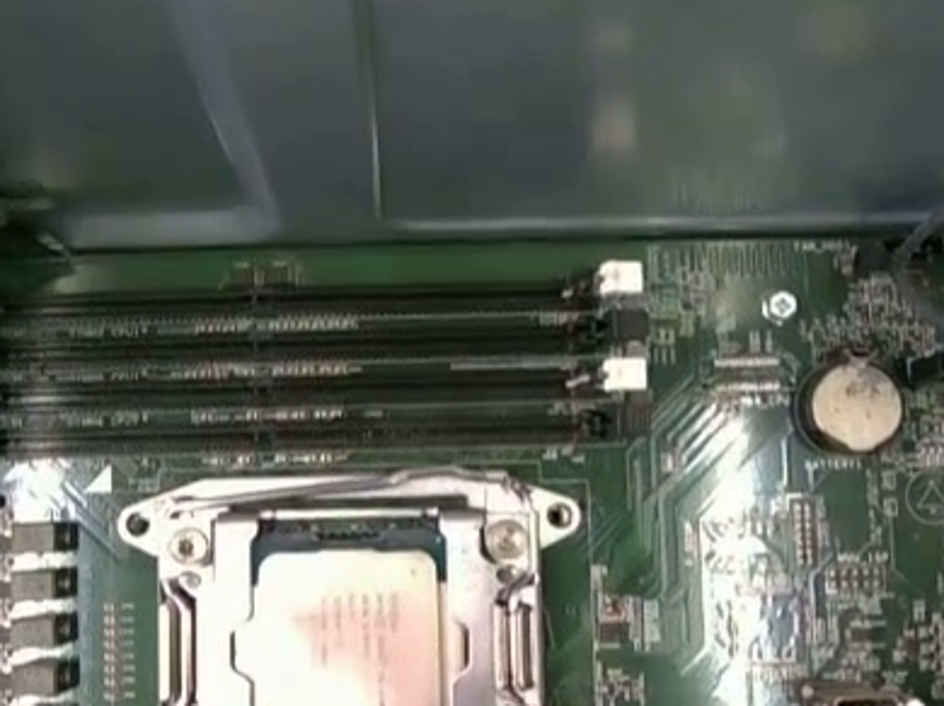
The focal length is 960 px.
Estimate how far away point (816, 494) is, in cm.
21.5
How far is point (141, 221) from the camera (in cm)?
21.1
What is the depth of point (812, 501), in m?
0.21
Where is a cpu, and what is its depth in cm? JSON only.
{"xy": [344, 649], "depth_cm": 20.5}
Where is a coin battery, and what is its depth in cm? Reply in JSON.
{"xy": [848, 397], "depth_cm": 21.1}
